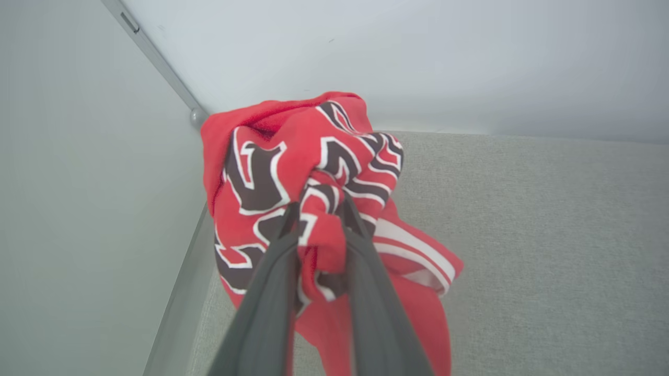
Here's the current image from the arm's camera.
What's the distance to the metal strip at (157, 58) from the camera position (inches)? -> about 18.6 inches
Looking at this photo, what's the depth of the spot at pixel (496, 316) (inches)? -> about 9.6 inches
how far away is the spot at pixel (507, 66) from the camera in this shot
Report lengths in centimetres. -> about 39.4 centimetres
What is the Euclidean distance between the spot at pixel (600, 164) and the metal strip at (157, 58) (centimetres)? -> about 73.9 centimetres
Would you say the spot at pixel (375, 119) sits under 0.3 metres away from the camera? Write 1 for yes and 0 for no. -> 0
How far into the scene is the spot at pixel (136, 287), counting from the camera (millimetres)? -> about 476 millimetres
